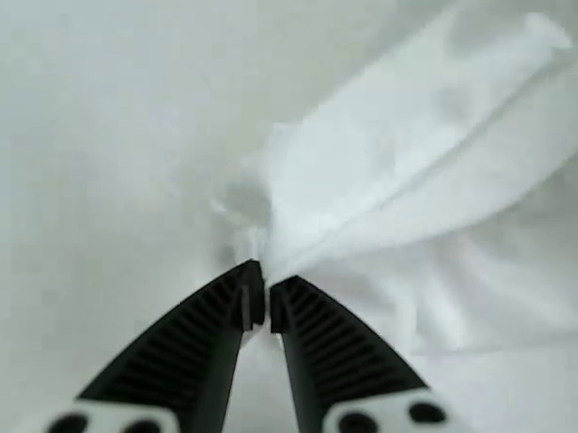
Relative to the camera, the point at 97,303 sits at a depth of 27.7 centimeters.
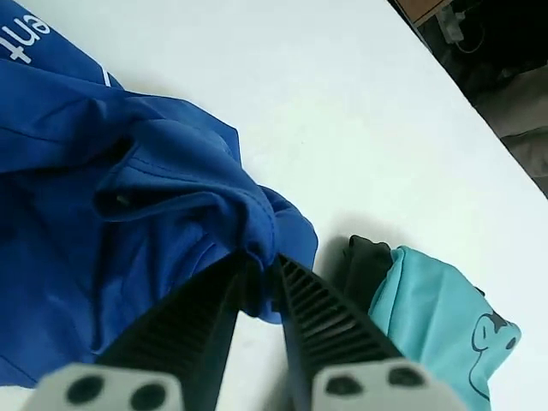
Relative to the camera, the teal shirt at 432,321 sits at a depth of 25.4 centimeters.
